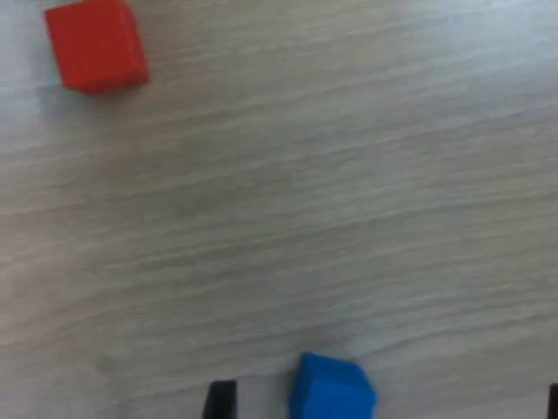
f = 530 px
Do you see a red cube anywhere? Yep.
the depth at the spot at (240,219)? 21.2 cm.
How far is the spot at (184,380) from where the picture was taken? 22.0 cm.
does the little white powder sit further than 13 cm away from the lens This photo doesn't show any little white powder.
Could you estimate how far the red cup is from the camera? This photo doesn't show any red cup.
